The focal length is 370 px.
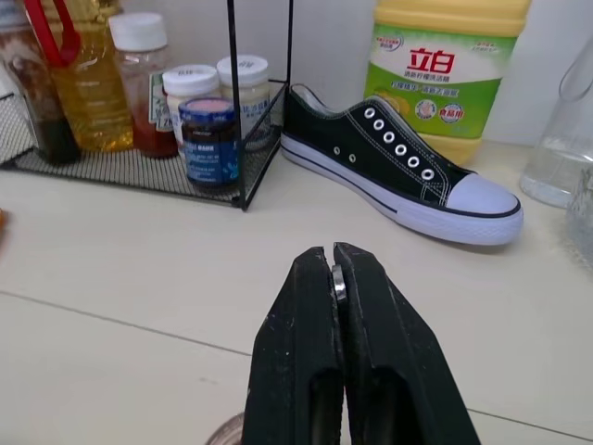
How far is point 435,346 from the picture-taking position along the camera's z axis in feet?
0.216

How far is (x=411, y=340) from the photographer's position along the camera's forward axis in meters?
0.066

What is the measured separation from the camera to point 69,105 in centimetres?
39.5

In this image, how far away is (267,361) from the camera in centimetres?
6.4

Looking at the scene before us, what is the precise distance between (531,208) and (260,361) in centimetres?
40.5

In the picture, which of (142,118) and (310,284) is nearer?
(310,284)

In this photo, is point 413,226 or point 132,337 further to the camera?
point 413,226

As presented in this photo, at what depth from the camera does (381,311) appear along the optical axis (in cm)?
7.0

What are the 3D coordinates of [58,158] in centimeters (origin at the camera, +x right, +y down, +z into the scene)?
(-25.8, -7.0, 40.3)

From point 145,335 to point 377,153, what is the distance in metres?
0.253

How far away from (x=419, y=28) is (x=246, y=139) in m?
0.201

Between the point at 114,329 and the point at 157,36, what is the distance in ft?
0.931

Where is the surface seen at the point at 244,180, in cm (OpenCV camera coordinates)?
(-4.4, -3.8, 33.9)

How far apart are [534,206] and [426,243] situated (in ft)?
0.484

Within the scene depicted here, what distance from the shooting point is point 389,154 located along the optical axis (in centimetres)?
34.4

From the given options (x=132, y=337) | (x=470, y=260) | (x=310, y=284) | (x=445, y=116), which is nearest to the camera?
(x=310, y=284)

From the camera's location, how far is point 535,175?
0.384 meters

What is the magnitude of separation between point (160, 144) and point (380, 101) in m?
0.246

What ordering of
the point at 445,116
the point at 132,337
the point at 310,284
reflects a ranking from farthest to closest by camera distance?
1. the point at 445,116
2. the point at 132,337
3. the point at 310,284

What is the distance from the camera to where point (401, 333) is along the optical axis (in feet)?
0.216

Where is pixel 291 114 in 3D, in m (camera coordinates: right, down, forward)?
(0.000, -0.123, 0.417)

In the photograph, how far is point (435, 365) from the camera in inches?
2.44

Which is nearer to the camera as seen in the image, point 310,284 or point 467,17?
point 310,284
